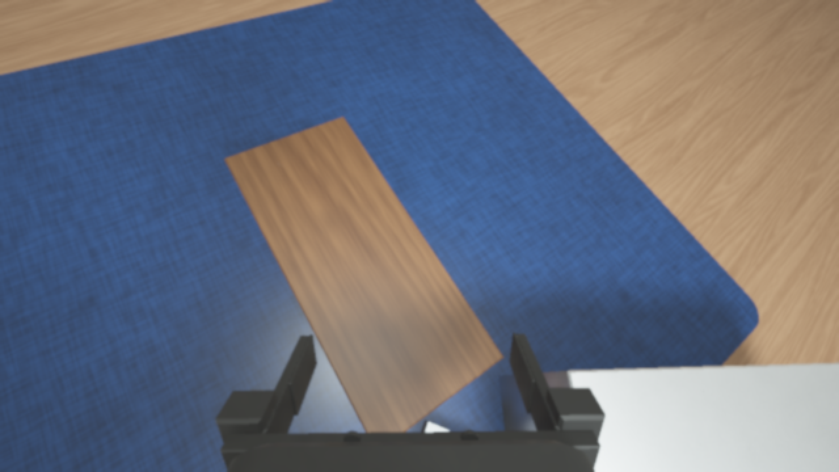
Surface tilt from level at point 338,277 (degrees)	0
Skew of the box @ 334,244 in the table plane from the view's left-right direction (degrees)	57
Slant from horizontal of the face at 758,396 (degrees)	0
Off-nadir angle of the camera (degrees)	25
